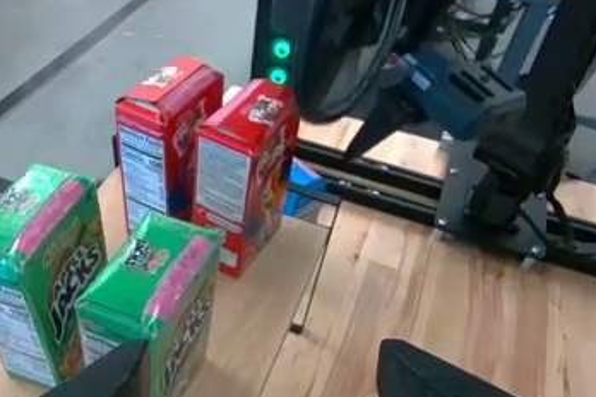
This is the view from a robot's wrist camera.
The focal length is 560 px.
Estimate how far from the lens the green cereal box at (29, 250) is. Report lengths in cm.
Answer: Approx. 26.7 centimetres.
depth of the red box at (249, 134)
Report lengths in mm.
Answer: Approx. 334 millimetres.
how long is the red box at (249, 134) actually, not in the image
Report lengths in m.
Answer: Approx. 0.137 metres.
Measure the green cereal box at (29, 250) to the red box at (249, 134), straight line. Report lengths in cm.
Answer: Approx. 14.7 centimetres.
